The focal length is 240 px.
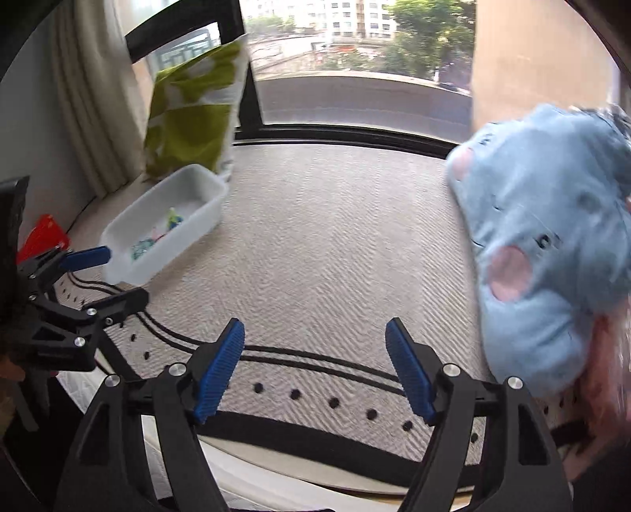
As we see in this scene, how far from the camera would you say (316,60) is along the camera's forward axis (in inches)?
18.45

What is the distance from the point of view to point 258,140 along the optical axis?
651 millimetres

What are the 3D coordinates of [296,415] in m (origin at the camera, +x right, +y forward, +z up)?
(-0.019, 0.243, -0.181)

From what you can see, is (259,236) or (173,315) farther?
(259,236)

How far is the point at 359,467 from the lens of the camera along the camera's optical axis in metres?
0.196

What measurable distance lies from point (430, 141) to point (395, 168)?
0.171 m

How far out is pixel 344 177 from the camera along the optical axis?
496mm

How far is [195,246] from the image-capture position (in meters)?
0.414

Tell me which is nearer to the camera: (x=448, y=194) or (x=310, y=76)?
(x=448, y=194)

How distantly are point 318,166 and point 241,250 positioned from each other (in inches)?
10.86

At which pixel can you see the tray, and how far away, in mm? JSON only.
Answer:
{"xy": [205, 189], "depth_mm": 469}

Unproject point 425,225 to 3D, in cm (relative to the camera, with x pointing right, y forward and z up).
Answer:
(20.1, 39.7, 6.6)

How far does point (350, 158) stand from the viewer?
0.541 metres

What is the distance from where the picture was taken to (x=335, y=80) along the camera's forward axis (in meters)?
0.506

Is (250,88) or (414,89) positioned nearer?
(414,89)

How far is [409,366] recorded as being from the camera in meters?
0.085

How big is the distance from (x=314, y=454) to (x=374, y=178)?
502mm

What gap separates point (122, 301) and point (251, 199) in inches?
15.26
